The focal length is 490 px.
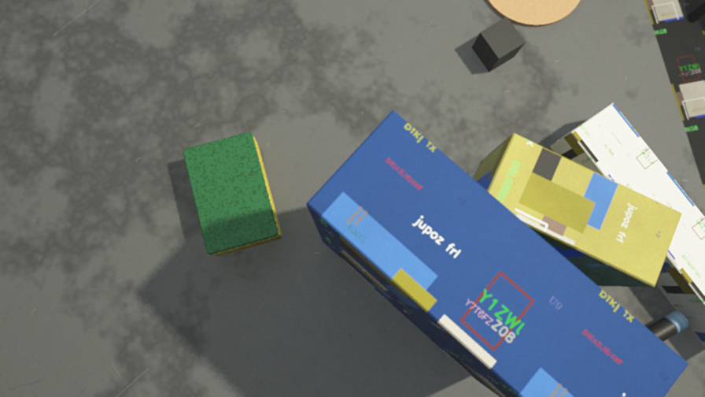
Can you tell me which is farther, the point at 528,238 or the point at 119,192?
the point at 119,192

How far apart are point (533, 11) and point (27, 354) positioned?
510mm

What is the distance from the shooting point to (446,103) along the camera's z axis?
430 millimetres

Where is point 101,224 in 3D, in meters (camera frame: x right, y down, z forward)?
(-0.206, 0.021, 0.405)

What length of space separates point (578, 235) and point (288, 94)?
0.277 metres

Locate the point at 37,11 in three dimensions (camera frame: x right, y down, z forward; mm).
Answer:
(-277, -164, 434)

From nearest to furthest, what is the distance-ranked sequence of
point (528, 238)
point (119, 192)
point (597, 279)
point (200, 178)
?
1. point (528, 238)
2. point (597, 279)
3. point (200, 178)
4. point (119, 192)

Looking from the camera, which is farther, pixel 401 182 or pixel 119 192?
pixel 119 192

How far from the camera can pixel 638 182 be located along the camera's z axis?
0.380 meters

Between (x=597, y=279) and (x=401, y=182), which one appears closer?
(x=401, y=182)

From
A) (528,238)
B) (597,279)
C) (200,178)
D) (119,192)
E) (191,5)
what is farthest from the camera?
(191,5)

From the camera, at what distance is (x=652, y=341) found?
0.660 ft

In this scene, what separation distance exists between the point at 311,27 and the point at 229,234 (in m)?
0.197

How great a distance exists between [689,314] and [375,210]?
329mm

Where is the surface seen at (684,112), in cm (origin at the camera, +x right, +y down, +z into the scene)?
(87.7, -22.8, 130.7)

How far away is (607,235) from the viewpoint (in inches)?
8.97

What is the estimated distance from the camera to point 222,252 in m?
0.383

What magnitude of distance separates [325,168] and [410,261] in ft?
0.738

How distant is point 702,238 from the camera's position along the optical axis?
0.375m

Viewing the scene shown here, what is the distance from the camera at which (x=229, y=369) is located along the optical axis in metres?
0.389

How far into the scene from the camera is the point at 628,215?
230 millimetres

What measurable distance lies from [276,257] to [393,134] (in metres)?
0.221

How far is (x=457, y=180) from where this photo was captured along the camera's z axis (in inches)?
8.27
